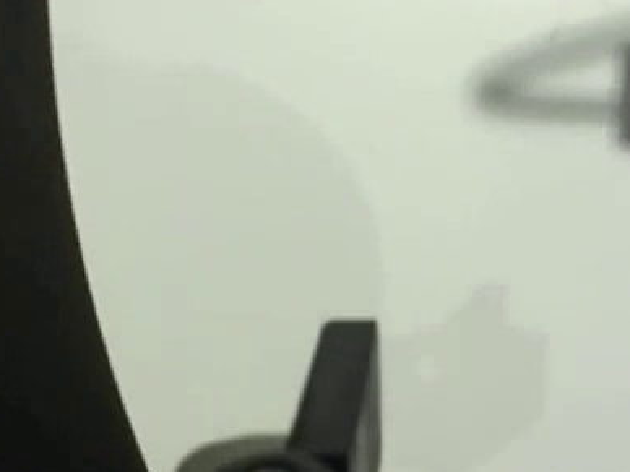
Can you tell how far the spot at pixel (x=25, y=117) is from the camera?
~55.0 in

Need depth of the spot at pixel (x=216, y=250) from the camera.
~16.7 in

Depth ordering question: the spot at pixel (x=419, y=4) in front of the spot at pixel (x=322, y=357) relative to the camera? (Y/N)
N

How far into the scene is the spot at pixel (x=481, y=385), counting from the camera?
~16.2 in

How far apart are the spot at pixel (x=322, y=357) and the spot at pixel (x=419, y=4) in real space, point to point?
~9.4 in

